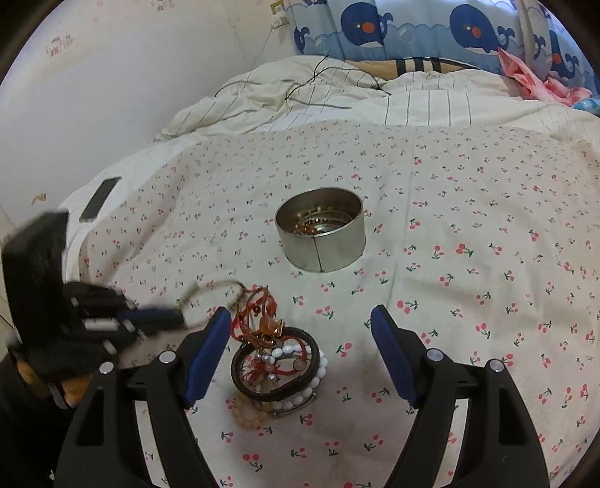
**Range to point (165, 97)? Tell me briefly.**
61.8 centimetres from the camera.

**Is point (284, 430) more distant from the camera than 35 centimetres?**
no

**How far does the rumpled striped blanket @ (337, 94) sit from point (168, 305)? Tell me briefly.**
~78.4 centimetres

